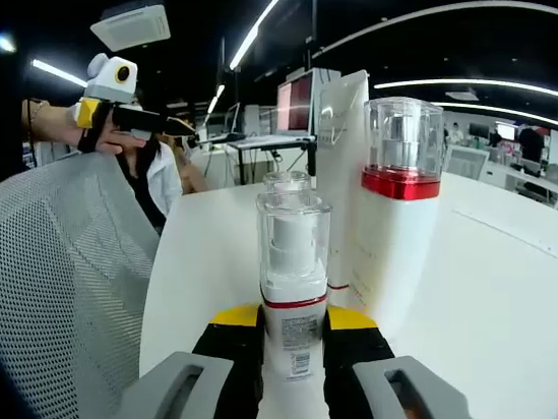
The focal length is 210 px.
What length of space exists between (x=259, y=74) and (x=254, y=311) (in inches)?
42.36

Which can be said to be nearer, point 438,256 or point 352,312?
point 352,312

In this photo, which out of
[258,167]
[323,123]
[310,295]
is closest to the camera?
[310,295]

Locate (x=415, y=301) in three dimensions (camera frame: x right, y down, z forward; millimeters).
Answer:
(132, 92, 166)

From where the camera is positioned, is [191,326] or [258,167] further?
[258,167]

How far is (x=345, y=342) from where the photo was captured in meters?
0.070

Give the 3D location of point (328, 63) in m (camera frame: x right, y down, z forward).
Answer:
(1.100, -3.413, 4.075)

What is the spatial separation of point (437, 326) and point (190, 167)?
6.212 ft

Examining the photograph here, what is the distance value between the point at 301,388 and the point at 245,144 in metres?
0.652

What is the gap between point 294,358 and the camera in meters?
0.093

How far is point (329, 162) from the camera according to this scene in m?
0.139

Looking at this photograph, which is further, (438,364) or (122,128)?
(122,128)

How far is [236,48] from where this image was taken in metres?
3.209

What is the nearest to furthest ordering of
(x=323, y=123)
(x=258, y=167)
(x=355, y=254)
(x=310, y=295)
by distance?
(x=310, y=295) < (x=355, y=254) < (x=323, y=123) < (x=258, y=167)

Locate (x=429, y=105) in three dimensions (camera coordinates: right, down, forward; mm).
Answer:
(72, -51, 76)

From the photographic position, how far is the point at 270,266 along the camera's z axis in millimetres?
86

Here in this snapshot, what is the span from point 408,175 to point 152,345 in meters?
0.220

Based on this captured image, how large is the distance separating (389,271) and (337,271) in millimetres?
54

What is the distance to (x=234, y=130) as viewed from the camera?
1.444 m

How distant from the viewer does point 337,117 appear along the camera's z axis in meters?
0.126

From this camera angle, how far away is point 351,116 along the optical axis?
0.114 meters

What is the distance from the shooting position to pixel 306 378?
109 millimetres

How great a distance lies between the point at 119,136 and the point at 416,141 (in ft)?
1.168
